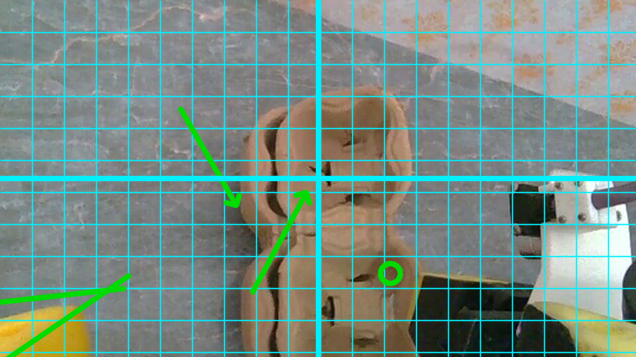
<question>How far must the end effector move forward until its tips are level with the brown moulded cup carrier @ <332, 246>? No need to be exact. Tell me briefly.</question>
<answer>Looks like 0.22 m.</answer>
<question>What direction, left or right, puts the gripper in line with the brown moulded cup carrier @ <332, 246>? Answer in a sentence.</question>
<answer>I'd say right.</answer>
